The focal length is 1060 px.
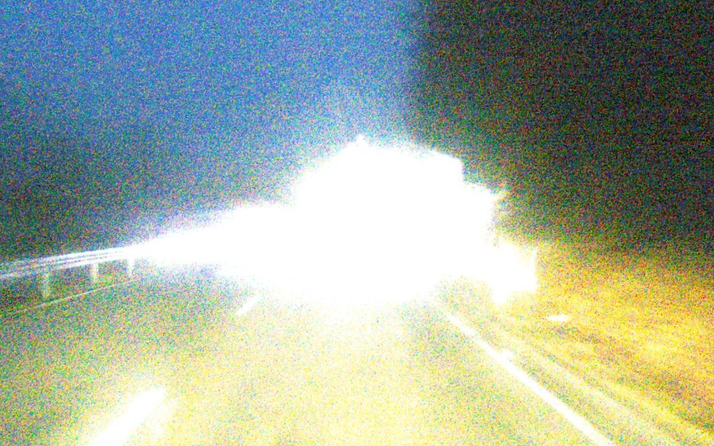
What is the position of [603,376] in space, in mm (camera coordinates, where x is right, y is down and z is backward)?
(2238, 1322, -9626)

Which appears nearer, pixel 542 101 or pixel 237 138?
pixel 542 101

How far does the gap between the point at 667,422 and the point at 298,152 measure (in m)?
55.4

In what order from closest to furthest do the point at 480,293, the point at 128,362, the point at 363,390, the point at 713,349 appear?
1. the point at 363,390
2. the point at 713,349
3. the point at 128,362
4. the point at 480,293

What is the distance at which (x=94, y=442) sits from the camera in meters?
6.91

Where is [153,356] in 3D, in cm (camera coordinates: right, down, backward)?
(-216, 136, -1127)

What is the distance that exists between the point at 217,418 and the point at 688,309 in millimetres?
6084

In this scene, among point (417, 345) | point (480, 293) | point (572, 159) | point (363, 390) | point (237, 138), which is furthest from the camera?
point (237, 138)

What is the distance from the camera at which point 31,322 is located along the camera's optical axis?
1558cm

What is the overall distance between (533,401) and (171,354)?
455cm

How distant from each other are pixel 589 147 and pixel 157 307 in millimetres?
9285

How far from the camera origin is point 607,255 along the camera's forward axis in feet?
57.8

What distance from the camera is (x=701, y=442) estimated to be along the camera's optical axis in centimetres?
679

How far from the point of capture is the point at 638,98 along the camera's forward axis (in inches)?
898

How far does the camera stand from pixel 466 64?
34.1 meters

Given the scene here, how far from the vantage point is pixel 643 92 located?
2059 cm

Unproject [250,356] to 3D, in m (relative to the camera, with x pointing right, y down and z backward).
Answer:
(-1.18, 1.40, -11.69)

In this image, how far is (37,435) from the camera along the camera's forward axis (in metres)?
7.25

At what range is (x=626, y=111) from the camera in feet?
68.8

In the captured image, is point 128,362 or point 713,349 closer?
point 713,349

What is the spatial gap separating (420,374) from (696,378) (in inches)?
104

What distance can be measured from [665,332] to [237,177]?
51903 millimetres
